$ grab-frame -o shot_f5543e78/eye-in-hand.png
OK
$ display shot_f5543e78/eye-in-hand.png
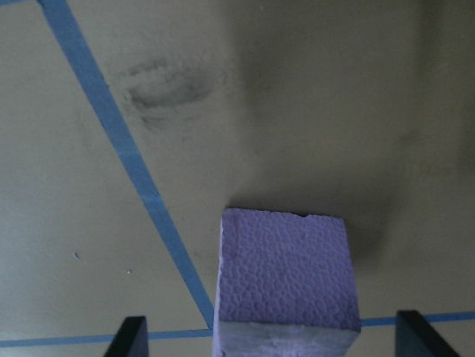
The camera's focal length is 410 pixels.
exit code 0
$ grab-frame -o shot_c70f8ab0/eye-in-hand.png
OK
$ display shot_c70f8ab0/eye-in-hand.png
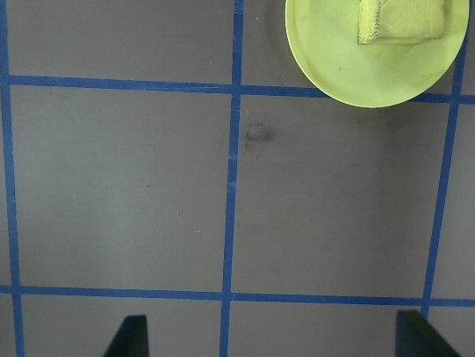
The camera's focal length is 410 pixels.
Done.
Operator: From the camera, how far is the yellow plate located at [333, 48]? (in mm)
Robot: The yellow plate located at [333, 48] sits 422 mm from the camera.
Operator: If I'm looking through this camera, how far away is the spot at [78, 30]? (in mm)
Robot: In this image, the depth of the spot at [78, 30] is roughly 416 mm.
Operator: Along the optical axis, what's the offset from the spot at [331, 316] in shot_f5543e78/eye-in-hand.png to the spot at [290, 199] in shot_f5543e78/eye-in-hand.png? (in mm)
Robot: How much farther the spot at [290, 199] in shot_f5543e78/eye-in-hand.png is than the spot at [331, 316] in shot_f5543e78/eye-in-hand.png from the camera: 33 mm.
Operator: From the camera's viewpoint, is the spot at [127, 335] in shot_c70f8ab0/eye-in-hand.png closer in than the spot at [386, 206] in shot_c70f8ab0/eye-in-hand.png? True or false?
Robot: true
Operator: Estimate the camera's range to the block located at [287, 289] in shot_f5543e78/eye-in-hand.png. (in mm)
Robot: The z-distance from the camera to the block located at [287, 289] in shot_f5543e78/eye-in-hand.png is 164 mm.
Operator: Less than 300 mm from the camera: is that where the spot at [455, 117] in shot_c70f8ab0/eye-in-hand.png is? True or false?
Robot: false
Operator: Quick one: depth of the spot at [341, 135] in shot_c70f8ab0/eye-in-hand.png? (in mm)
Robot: Seen from the camera, the spot at [341, 135] in shot_c70f8ab0/eye-in-hand.png lies at a depth of 444 mm.
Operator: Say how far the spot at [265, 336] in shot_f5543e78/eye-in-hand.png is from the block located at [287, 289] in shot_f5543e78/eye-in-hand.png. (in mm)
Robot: The actual distance between the spot at [265, 336] in shot_f5543e78/eye-in-hand.png and the block located at [287, 289] in shot_f5543e78/eye-in-hand.png is close to 20 mm.
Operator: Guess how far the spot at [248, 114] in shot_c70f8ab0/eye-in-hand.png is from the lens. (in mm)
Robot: As far as I can tell, the spot at [248, 114] in shot_c70f8ab0/eye-in-hand.png is 437 mm from the camera.
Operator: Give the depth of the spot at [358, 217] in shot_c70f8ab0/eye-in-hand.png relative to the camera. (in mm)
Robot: The spot at [358, 217] in shot_c70f8ab0/eye-in-hand.png appears at a camera distance of 464 mm.
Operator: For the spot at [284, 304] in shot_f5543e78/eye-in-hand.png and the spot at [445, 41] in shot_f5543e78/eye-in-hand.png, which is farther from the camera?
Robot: Of the spot at [284, 304] in shot_f5543e78/eye-in-hand.png and the spot at [445, 41] in shot_f5543e78/eye-in-hand.png, the one sitting further away is the spot at [284, 304] in shot_f5543e78/eye-in-hand.png.
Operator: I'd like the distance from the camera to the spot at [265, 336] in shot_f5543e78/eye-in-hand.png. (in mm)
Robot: Along the camera's viewing axis, the spot at [265, 336] in shot_f5543e78/eye-in-hand.png is 160 mm out.
